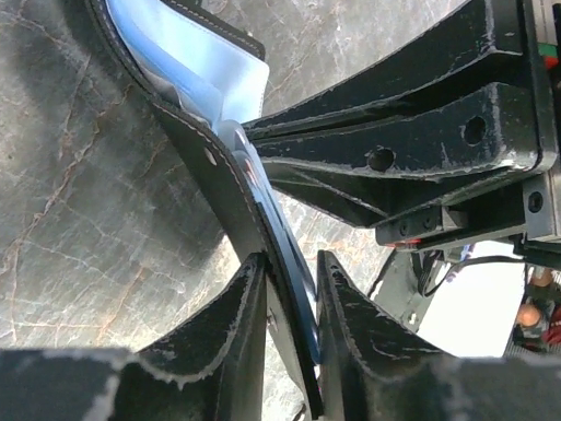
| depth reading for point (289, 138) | 16.9 centimeters |
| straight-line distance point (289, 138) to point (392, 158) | 3.9 centimeters |
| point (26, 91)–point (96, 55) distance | 2.7 centimeters |
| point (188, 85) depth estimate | 17.3 centimeters |
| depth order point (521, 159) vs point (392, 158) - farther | point (392, 158) |
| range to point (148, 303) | 19.7 centimeters |
